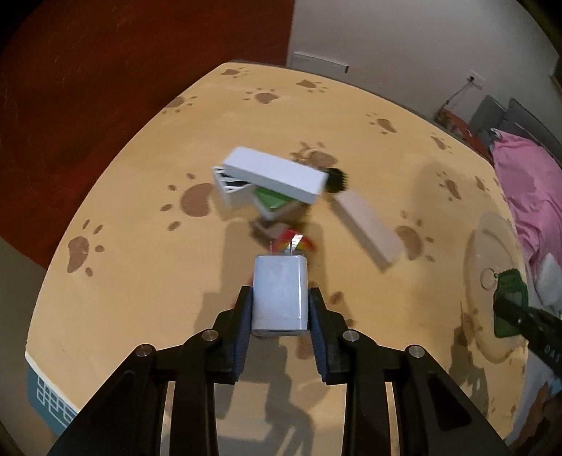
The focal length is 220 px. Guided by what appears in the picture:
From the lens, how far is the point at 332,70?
1296 millimetres

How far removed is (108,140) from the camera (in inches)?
8.77

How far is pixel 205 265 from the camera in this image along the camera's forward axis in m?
0.187

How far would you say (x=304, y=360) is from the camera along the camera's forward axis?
158 mm

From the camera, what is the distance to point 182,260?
186 mm

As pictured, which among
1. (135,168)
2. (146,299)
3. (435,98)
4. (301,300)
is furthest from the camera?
(435,98)

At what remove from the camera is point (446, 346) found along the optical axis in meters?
0.169

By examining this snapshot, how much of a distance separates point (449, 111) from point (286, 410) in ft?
6.373

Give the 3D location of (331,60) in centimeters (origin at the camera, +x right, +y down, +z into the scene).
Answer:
(36.6, -120.9, 123.6)

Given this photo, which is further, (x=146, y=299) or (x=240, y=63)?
(x=240, y=63)

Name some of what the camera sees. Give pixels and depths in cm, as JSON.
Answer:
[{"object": "charger", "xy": [280, 294], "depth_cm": 11.1}]

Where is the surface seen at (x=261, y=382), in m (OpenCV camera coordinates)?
(-0.015, 0.122, 0.145)

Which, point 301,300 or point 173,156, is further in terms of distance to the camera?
point 173,156

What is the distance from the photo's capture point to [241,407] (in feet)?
0.433

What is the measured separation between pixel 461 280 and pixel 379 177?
7.01 inches

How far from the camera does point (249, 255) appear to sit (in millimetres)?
197

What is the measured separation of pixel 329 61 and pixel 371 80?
33.5 cm

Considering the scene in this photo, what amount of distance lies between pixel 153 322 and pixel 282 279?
0.128m
